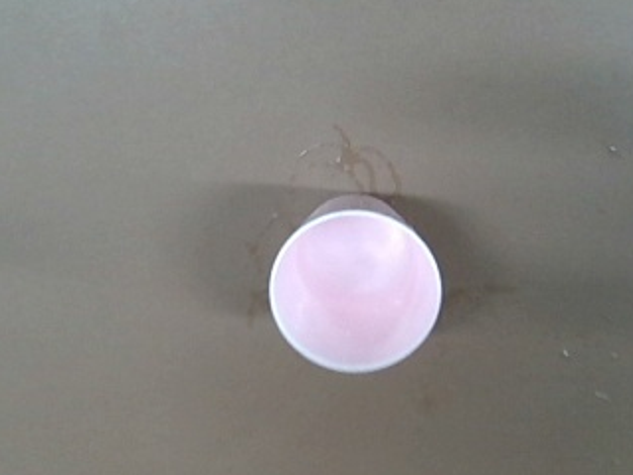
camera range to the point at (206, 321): 442 mm.
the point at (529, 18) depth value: 390 mm.
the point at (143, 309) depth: 441 mm.
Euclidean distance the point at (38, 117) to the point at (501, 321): 278 mm.
